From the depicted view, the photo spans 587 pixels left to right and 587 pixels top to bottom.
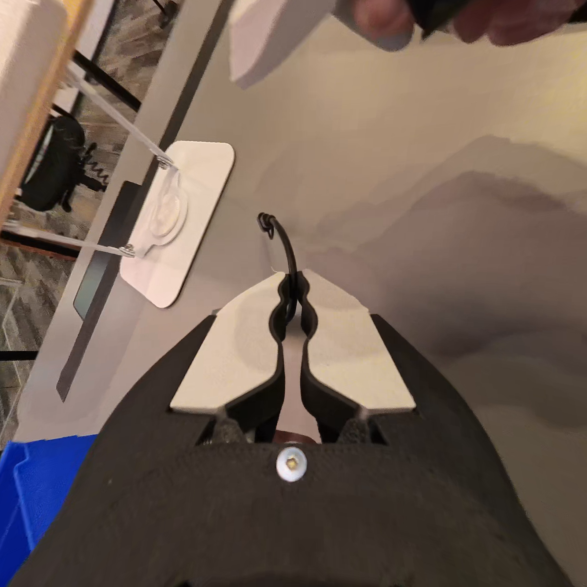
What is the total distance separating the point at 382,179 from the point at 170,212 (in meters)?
0.275

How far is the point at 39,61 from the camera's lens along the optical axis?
0.183 meters

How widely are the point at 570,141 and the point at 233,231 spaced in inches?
10.64

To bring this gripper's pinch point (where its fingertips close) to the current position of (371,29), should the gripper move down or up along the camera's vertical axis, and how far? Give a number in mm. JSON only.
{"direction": "up", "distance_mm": 74}

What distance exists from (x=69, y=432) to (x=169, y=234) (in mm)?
350

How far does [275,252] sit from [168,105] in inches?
15.14

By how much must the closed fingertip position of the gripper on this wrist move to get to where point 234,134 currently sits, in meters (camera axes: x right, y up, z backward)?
(-0.076, 0.193, -0.171)

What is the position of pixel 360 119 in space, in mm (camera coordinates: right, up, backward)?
(61, 158, -223)

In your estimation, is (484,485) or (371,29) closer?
(484,485)

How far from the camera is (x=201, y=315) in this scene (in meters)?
0.281

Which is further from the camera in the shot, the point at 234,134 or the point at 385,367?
the point at 234,134

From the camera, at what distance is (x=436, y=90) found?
0.193 m

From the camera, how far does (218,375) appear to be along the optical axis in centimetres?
7.1

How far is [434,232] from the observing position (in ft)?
0.574

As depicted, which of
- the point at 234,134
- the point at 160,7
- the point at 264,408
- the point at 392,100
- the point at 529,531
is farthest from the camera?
the point at 160,7

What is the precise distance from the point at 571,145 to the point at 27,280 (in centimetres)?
434.0

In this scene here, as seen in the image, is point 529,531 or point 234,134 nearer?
point 529,531

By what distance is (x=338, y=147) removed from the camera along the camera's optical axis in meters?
0.230

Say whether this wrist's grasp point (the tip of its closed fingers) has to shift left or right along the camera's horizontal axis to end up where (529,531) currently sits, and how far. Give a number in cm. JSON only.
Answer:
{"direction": "right", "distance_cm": 4.2}

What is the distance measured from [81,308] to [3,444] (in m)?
3.385

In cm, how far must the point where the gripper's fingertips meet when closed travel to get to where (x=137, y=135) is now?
29.7

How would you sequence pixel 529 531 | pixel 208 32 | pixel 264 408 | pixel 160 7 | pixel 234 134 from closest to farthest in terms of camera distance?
pixel 529 531
pixel 264 408
pixel 234 134
pixel 208 32
pixel 160 7

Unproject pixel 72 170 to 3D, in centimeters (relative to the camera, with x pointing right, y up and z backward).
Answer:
(-114.7, 63.9, -127.6)

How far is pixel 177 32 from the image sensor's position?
0.460 metres

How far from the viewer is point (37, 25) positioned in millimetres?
174

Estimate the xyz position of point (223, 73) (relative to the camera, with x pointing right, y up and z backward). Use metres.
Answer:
(-0.100, 0.315, -0.353)

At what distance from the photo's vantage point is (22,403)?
50.4 cm
